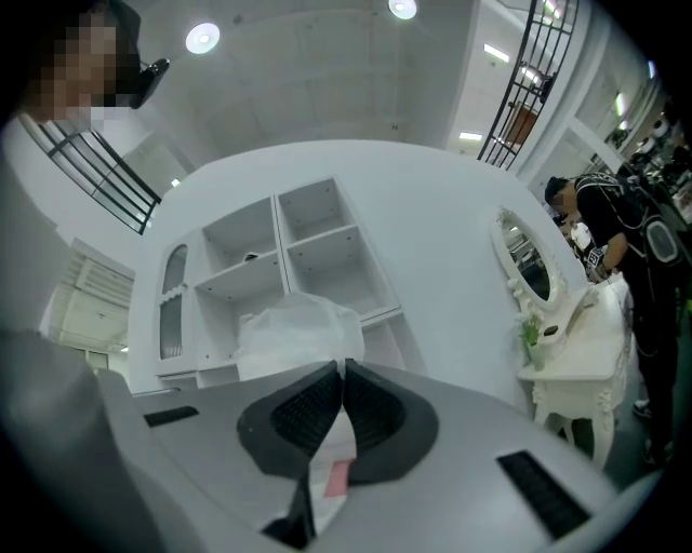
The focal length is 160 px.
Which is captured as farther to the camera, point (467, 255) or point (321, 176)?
point (321, 176)

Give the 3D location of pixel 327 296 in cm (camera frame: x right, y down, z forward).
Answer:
(-8.6, 8.0, 68.7)

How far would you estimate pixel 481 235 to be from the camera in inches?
29.94

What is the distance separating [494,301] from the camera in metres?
0.617

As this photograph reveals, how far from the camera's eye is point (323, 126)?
2966 mm

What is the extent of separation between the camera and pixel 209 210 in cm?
98.9

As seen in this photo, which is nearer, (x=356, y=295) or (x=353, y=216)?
(x=353, y=216)

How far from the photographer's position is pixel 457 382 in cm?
50.5

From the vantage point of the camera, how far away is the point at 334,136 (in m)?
3.220

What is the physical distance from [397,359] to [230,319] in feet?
2.436

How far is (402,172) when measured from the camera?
995 mm

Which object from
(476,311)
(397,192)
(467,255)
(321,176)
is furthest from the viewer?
(321,176)

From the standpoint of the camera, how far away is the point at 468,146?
3.340 metres

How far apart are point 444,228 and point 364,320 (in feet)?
2.348

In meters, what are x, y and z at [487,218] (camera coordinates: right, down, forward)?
(0.881, -0.373, 0.810)

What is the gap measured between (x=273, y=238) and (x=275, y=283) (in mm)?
283

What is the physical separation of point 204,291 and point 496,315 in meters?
1.277

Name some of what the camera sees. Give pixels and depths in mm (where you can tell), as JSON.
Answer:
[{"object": "tissues", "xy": [292, 328]}, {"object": "shelf", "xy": [314, 230], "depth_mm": 825}]
